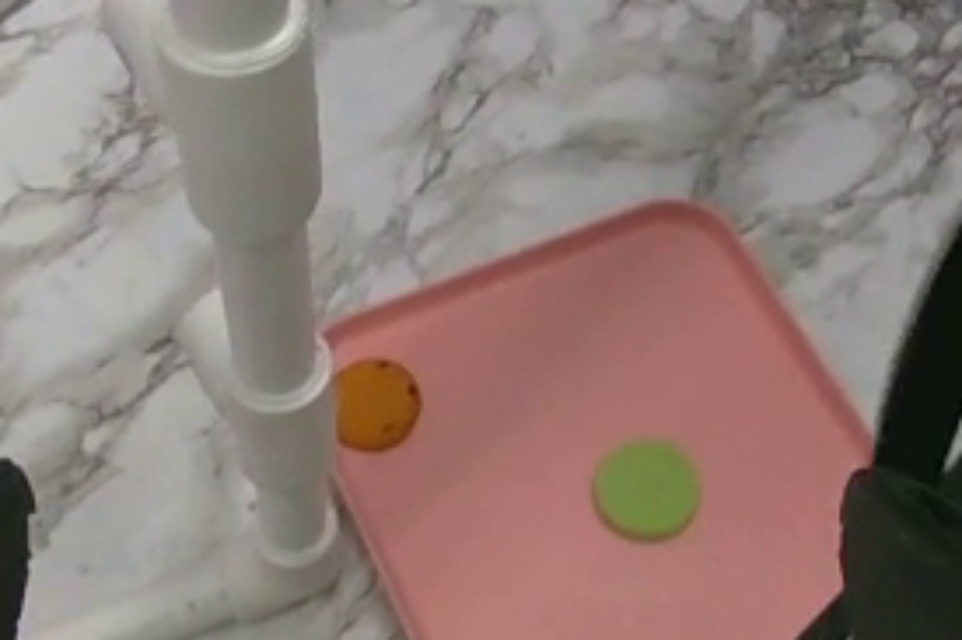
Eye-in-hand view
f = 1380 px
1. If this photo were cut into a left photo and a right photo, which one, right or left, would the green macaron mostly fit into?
right
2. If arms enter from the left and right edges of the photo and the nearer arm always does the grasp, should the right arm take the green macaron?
yes
